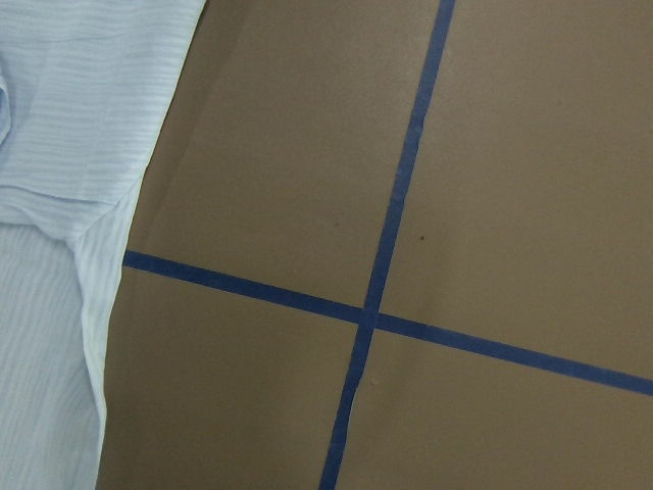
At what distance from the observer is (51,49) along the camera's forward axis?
290 mm

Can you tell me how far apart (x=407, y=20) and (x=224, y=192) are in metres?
0.16

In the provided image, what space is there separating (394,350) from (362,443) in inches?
2.29

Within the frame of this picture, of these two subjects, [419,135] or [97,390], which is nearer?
[97,390]

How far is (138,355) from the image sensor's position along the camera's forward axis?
0.917 feet

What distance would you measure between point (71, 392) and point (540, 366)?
281 millimetres

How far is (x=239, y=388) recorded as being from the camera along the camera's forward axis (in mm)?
281

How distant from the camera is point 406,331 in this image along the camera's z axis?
0.953ft

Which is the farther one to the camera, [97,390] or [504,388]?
[504,388]

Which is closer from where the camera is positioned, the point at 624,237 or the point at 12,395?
the point at 12,395

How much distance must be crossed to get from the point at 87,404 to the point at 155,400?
0.125 ft

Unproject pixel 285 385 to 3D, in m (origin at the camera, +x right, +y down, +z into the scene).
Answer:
(-0.026, 0.085, 0.283)

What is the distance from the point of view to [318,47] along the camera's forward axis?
30.3cm

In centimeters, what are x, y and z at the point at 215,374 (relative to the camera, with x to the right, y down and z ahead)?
(-6.7, 7.8, 28.1)

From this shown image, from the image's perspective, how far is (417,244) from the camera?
0.29 m

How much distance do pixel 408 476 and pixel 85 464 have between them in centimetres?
18.8

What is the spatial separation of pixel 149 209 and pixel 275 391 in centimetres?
13.4

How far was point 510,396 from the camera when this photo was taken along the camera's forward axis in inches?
11.44

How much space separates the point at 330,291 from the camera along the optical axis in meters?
0.29

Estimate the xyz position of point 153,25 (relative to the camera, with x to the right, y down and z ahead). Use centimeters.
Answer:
(-10.5, -13.2, 28.4)

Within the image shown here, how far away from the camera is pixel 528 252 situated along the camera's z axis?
29.9cm
